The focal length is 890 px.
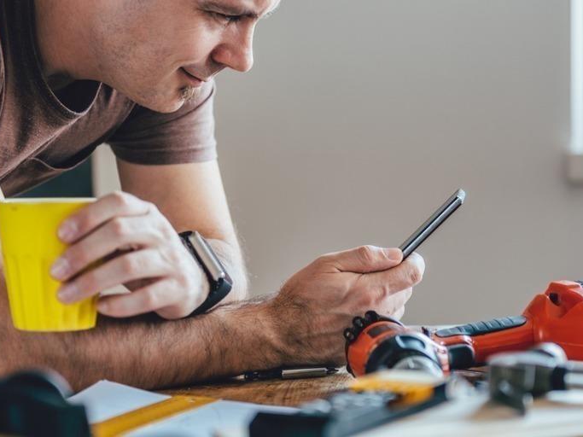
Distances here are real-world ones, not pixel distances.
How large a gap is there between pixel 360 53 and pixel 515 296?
23.1 inches

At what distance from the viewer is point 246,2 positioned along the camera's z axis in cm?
113

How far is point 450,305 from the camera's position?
6.03 feet

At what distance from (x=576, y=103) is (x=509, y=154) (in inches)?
6.6

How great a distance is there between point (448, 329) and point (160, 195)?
0.76m

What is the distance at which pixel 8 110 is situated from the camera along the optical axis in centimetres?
123

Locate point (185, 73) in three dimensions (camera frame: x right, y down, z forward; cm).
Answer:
(-15, -20, 127)

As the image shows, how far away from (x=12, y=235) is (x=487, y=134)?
4.03 feet

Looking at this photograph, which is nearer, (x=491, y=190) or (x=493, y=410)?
(x=493, y=410)

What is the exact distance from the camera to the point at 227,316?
1.01m

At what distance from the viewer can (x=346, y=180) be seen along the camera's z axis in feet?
6.05

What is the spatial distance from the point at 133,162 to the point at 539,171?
79 centimetres

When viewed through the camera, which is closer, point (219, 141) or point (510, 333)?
point (510, 333)

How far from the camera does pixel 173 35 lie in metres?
1.19

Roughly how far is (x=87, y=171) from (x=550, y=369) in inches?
58.2

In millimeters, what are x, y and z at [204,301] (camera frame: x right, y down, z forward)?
(-95, 91, 980)

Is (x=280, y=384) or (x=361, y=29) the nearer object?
(x=280, y=384)

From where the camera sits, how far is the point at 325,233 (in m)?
1.87

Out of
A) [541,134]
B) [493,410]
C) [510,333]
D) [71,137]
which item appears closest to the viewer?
[493,410]

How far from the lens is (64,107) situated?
4.27 feet

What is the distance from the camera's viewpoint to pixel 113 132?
1538 millimetres

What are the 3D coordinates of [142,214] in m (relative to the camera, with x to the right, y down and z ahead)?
(-0.14, 0.00, 0.83)

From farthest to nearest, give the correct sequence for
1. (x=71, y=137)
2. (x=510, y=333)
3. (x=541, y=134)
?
(x=541, y=134) → (x=71, y=137) → (x=510, y=333)
